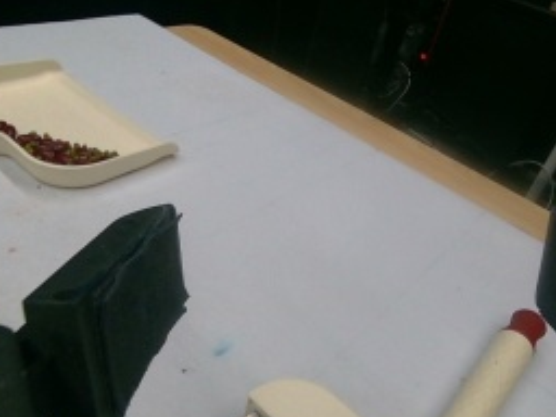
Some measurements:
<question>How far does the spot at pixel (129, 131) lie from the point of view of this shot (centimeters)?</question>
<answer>About 41.4 centimeters.</answer>
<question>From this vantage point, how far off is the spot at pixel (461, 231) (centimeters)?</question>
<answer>About 37.4 centimeters.</answer>
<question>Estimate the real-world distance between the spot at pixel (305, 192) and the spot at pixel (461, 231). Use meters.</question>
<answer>About 0.132 meters.</answer>
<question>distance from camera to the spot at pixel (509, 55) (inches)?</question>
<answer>About 62.9 inches.</answer>
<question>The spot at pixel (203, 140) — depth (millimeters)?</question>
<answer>About 422 millimeters.</answer>
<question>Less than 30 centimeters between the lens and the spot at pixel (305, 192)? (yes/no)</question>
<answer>No.</answer>
